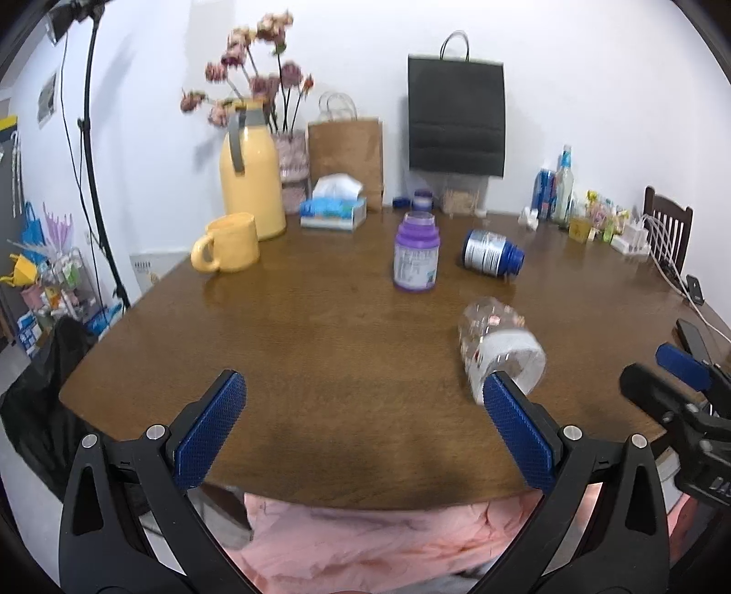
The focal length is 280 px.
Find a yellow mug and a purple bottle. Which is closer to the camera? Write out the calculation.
Yellow mug: at (229, 238), depth ≈ 43.0 cm
Purple bottle: at (417, 238), depth ≈ 35.2 cm
Compare the depths: 35.2 < 43.0
Closer: purple bottle
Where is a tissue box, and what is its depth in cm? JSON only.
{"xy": [318, 213], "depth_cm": 61.1}
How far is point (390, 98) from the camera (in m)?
0.658
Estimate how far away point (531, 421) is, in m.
0.072
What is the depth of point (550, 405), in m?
0.211
